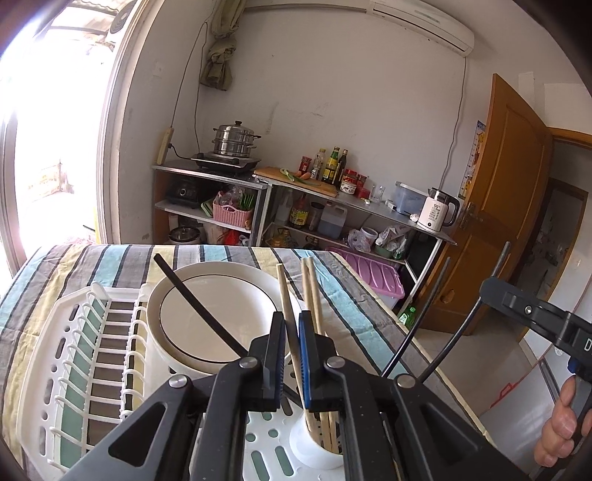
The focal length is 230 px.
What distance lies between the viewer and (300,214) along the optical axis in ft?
4.835

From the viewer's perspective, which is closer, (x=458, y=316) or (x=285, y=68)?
(x=285, y=68)

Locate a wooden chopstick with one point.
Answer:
[285,292]

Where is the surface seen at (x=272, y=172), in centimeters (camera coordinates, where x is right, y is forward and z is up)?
(-11.1, 117.2, 46.8)

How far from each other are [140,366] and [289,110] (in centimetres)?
161.8

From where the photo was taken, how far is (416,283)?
4.192ft

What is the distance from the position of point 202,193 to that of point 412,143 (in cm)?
145.7

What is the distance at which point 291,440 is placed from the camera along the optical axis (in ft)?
0.530

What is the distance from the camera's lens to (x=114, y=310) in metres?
0.233

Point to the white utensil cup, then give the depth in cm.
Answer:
[315, 448], 12.3 cm

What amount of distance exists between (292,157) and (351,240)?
27.50 inches

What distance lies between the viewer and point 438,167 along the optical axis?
4.316 feet

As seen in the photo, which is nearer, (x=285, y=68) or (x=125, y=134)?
(x=125, y=134)

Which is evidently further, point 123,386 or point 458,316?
point 458,316

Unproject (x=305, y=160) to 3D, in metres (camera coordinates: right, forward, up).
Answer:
(0.081, 1.427, 0.660)

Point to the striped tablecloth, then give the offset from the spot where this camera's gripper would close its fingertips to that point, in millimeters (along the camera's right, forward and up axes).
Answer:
[355,292], offset (124, 305, -32)

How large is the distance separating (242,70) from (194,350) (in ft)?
5.851

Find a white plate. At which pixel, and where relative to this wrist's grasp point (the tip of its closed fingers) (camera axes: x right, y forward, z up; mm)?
[237,302], offset (-61, 114, -13)

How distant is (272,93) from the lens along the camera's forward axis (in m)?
1.276

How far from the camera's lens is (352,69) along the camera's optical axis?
112.2 centimetres

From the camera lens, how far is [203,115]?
133.3 centimetres
